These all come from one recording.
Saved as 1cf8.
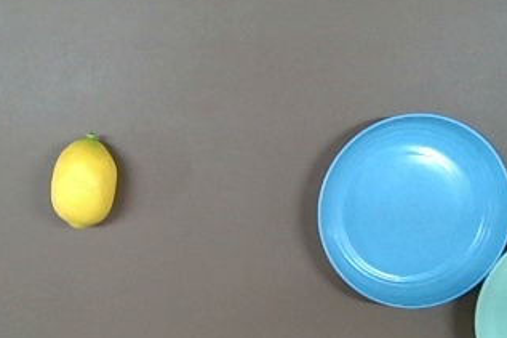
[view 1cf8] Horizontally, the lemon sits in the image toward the left.
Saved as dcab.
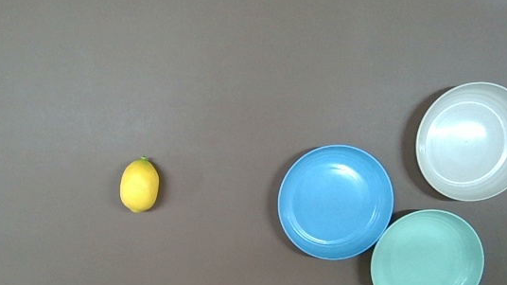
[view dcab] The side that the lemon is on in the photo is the left.
